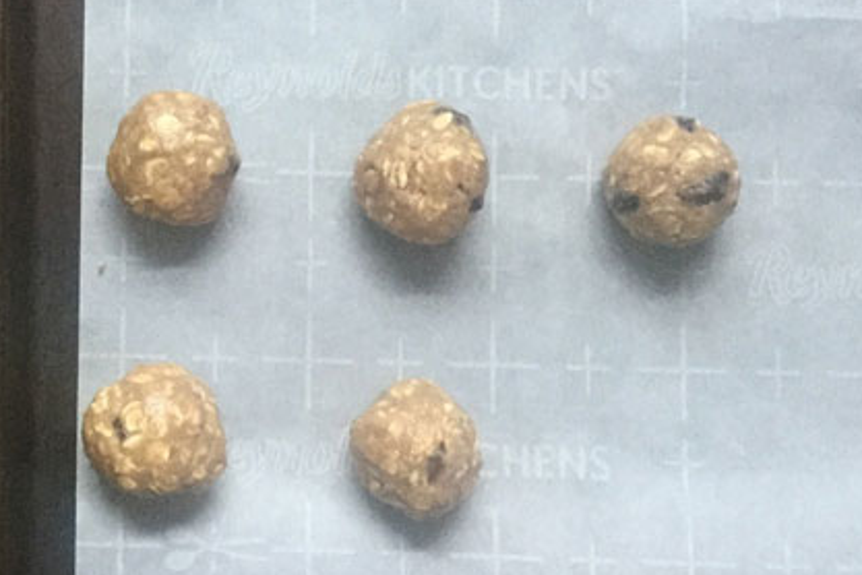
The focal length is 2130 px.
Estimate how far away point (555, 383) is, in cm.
58.2
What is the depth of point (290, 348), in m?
0.583
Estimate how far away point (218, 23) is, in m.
0.583
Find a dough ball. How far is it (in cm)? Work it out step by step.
Location: (422, 174)
Endpoints: (404, 238), (443, 104)
Span in pixels = sqrt((443 - 404)^2 + (238 - 104)^2) = 140 px
Real span: about 3.7 cm
Distance = focal length * real span / span in pixels = 2130 * 3.7 / 140 = 56.3 cm
